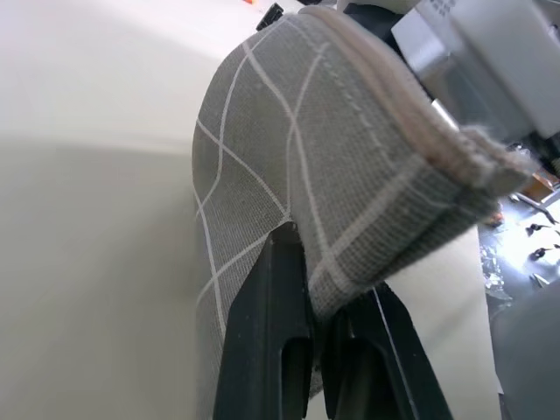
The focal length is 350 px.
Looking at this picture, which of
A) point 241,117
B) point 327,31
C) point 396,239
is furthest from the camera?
point 241,117

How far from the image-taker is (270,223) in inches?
4.08

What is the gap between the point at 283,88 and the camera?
0.095 meters

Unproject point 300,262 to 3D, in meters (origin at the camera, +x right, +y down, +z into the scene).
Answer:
(0.004, 0.010, 0.067)

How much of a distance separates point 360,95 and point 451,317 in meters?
0.247

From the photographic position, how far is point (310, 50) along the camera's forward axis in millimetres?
85

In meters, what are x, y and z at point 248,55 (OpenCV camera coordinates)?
(-0.010, -0.053, 0.116)

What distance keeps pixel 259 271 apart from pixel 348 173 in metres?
0.025

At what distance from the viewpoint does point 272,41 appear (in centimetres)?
10.5

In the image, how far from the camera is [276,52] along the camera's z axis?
0.329ft

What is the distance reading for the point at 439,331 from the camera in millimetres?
244

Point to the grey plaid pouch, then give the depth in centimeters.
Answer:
(297,167), 8.0 centimeters

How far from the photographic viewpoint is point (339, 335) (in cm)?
6.0

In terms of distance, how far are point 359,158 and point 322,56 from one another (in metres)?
0.032

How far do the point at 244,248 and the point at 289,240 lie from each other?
0.131 feet

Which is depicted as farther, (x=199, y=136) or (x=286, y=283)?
(x=199, y=136)

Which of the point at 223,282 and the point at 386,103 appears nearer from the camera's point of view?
the point at 386,103

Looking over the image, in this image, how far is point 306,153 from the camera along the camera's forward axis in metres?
0.077
